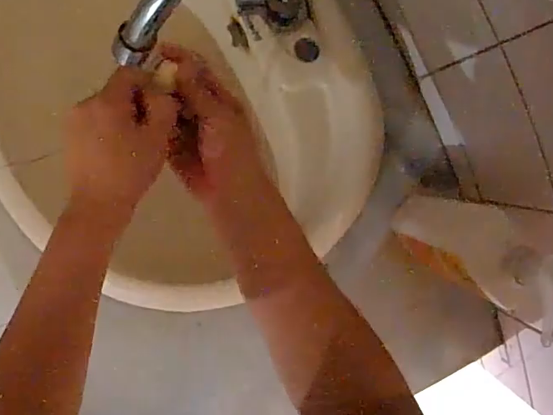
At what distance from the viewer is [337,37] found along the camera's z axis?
1.775 feet

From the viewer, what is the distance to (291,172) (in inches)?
22.62

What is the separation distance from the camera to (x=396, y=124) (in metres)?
0.584

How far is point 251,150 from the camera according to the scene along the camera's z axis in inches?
15.33

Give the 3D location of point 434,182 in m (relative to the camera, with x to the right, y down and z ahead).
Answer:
(0.189, -0.026, 0.591)

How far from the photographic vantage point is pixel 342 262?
22.90 inches

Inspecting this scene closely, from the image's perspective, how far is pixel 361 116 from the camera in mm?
558

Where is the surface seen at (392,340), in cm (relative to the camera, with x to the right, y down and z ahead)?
(14.8, 16.1, 60.9)

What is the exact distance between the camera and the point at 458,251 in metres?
0.598

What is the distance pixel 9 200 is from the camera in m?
0.536

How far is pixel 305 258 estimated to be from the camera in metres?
0.396

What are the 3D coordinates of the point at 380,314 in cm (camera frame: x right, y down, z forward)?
(12.7, 12.6, 59.8)
